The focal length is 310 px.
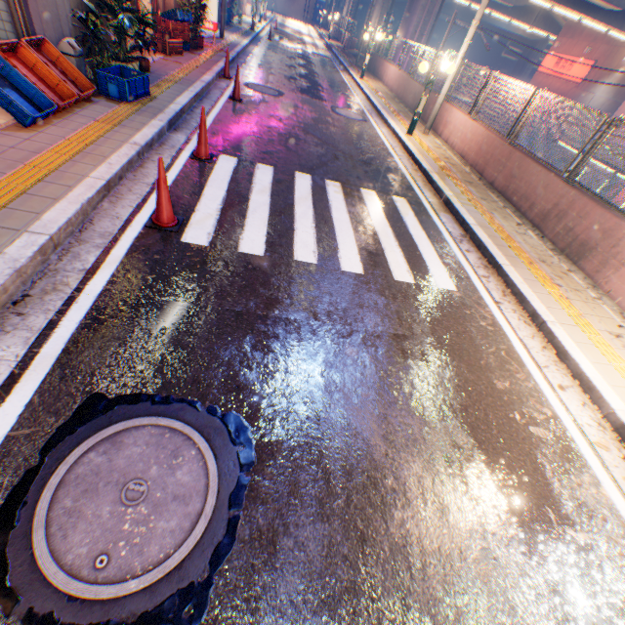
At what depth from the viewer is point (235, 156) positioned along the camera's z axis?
637cm

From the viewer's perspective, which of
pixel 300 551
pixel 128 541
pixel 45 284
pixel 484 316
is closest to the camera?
pixel 128 541

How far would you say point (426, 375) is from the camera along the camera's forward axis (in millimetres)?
3451

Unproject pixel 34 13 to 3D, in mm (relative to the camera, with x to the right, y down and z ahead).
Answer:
(-4741, -5107, 5332)

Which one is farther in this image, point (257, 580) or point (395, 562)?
point (395, 562)

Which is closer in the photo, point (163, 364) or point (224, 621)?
point (224, 621)

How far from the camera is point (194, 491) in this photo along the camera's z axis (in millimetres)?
2146

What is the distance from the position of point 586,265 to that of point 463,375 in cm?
449

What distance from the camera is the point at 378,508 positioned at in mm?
2367

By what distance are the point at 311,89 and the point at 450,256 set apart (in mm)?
12030

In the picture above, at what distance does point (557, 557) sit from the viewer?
2445mm

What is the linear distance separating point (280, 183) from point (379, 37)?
55.8 feet

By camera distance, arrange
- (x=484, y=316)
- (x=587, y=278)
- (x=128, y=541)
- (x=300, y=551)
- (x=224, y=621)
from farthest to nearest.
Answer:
(x=587, y=278) → (x=484, y=316) → (x=300, y=551) → (x=128, y=541) → (x=224, y=621)

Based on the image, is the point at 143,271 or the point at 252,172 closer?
the point at 143,271

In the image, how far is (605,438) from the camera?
3.44 meters

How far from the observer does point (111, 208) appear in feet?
13.5

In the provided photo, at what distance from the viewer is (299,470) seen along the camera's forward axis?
2.42m

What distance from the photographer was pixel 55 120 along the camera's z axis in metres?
5.03

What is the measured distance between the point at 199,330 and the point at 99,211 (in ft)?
7.71

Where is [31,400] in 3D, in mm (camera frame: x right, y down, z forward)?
(-2055, 647, 2287)

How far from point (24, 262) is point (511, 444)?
496cm

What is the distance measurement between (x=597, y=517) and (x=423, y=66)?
11.5 metres

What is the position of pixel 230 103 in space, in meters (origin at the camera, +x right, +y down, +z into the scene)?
(-2.35, -6.04, 9.01)
